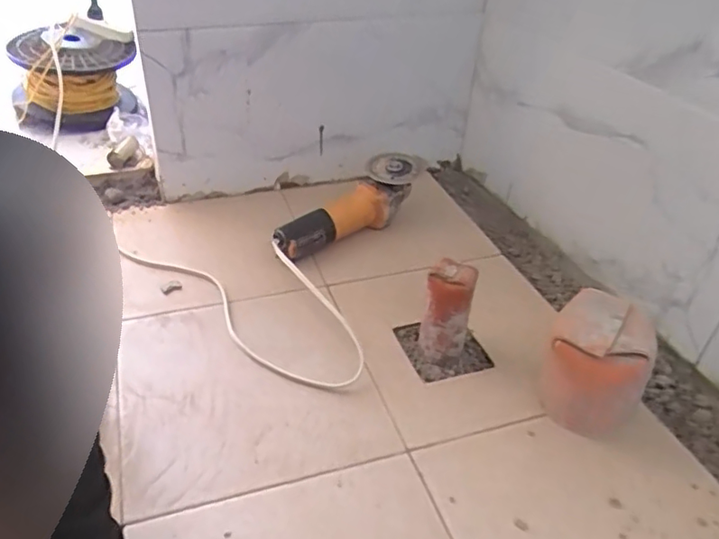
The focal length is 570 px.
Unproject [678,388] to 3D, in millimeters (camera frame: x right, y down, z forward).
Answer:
(404, 151, 746)

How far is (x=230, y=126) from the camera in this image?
0.944 meters

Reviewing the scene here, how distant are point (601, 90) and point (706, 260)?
0.845 ft

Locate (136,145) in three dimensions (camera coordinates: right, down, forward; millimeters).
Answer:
(-421, -234, 1056)

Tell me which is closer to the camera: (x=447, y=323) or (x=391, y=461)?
(x=391, y=461)

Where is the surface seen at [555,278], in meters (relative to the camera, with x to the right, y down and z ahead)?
(0.314, 0.015, 0.936)

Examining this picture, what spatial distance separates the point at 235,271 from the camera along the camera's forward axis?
33.78 inches

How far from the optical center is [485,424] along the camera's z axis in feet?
2.164

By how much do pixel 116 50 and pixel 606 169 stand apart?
3.051 feet

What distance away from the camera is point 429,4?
0.897 m

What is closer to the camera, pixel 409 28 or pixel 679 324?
pixel 679 324

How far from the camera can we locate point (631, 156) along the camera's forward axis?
0.773 metres

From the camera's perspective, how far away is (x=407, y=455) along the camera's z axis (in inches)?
24.57

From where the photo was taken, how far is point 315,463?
0.603m

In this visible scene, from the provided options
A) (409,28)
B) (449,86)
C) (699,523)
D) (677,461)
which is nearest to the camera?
(699,523)

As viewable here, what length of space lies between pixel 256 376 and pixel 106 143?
647 millimetres

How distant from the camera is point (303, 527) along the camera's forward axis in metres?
0.546

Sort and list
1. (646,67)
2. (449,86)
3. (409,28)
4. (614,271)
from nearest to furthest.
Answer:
1. (646,67)
2. (614,271)
3. (409,28)
4. (449,86)

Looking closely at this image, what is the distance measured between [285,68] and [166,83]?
19.1cm

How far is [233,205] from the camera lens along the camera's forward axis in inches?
40.08

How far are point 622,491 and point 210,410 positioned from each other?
448mm

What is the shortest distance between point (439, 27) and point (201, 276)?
0.554 m

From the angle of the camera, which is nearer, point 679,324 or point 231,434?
point 231,434
